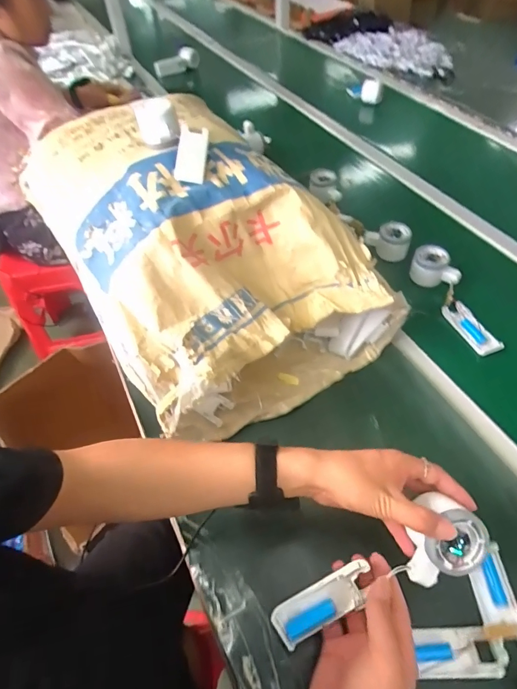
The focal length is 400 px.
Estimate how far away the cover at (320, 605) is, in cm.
38.0
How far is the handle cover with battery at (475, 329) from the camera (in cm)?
66.0
